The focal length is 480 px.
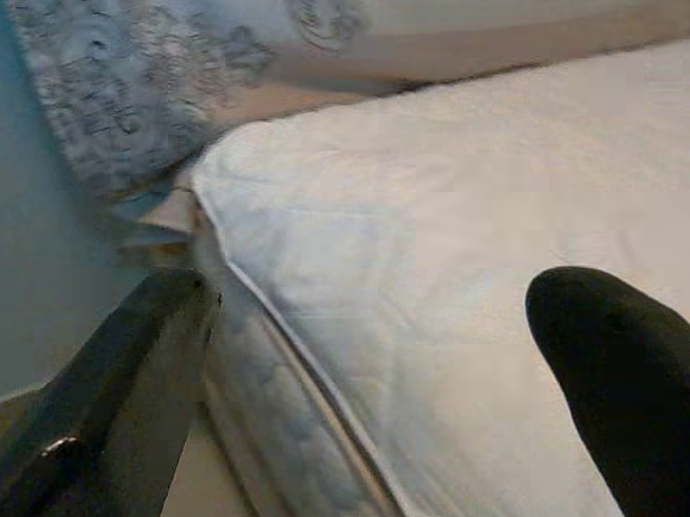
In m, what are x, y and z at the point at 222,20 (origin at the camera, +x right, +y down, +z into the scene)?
(-0.137, -0.265, 0.531)

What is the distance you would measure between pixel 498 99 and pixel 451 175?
0.769 ft

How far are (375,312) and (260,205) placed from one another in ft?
0.574

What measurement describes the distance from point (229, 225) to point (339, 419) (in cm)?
21.4

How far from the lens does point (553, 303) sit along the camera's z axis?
9.6cm

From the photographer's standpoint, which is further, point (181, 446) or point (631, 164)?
point (631, 164)

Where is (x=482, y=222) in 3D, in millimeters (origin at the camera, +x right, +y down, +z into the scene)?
(118, -31, 420)

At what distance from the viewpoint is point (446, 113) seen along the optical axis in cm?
60.4

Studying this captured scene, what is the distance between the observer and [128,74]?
1.647 feet

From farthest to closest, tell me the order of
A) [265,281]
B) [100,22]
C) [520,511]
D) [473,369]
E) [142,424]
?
[100,22] > [265,281] > [473,369] > [520,511] > [142,424]

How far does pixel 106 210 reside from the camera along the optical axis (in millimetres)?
575

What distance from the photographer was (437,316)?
0.340m

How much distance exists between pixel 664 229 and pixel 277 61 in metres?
0.442

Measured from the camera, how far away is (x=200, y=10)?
0.518 metres

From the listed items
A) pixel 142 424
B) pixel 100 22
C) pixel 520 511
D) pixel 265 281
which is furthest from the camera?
pixel 100 22

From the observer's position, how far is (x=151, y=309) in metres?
0.080

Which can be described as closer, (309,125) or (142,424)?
(142,424)

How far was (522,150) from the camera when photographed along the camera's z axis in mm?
528

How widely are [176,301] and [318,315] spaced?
0.284m

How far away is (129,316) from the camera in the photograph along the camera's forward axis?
78 mm

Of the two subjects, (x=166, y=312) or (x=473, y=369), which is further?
(x=473, y=369)

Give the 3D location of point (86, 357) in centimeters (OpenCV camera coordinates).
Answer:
(-3.6, 1.4, 6.8)

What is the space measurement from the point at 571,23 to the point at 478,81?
24.3 cm
